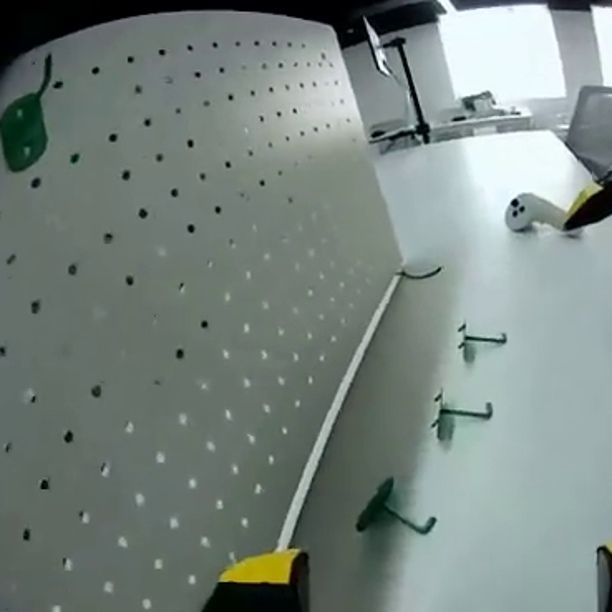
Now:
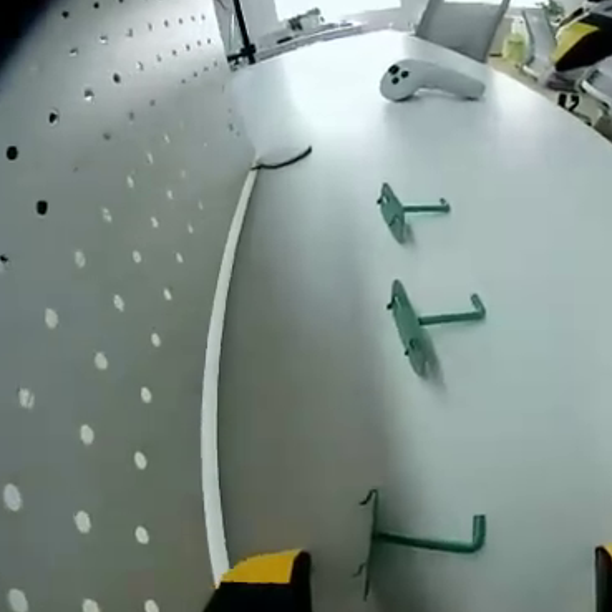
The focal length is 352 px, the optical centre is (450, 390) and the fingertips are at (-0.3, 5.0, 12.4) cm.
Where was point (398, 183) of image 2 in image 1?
[485, 315]
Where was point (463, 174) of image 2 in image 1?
[538, 312]
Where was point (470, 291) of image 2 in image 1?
[488, 399]
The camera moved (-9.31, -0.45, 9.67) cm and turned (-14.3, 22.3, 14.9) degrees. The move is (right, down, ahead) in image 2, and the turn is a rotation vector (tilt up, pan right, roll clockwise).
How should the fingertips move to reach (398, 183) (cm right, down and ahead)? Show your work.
In image 1: (485, 315)
Lens distortion: too large to triangulate
Depth ≈ 22.0 cm
Right of the camera ≈ -3.7 cm
Down from the camera ≈ -14.9 cm
From the fingertips = (right, down, depth) − fingertips = (-3.7, -14.9, 22.0) − (-0.3, 5.0, 12.4) = (-3.4, -19.9, 9.6) cm
If I closed now, would that point be between the fingertips? no
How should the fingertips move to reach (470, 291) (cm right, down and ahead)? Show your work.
In image 1: (488, 399)
Lens distortion: small
Without the rotation = (488, 399) rotated by (14.3, -22.3, -14.9) degrees = (337, 316)
Shift in x = 337 − 470 = -133 px
Pixels from centre = 337 − 450 = -113 px
Depth = (focal length × move right − pixels from centre × move ahead) ÷ shift = (352 × (-9.31) − (-113) × 9.67) ÷ (-133) = (-3277.12 − (-1092.71)) ÷ (-133) = -2184.41 ÷ (-133) = 16.4 cm
Right of the camera ≈ 0.9 cm
Down from the camera ≈ -4.8 cm
From the fingertips = (right, down, depth) − fingertips = (0.9, -4.8, 16.4) − (-0.3, 5.0, 12.4) = (1.2, -9.8, 4.0) cm
If I closed now, would that point be between the fingertips? no
